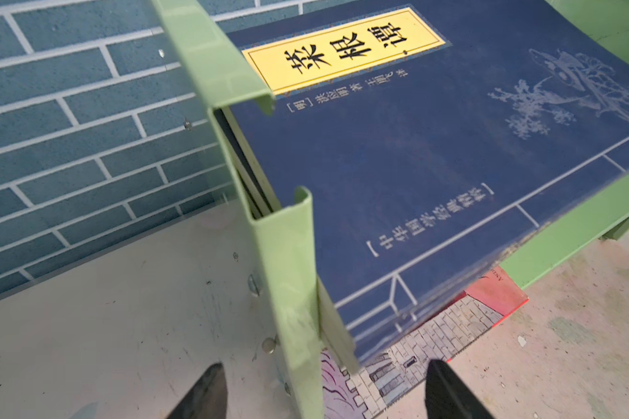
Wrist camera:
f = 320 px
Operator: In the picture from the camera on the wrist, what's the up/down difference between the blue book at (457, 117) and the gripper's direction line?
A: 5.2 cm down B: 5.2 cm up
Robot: B: 5.2 cm up
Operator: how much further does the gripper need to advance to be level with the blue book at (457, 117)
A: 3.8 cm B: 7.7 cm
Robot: B: 7.7 cm
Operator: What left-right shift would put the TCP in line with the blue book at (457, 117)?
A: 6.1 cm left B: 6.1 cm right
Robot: B: 6.1 cm right
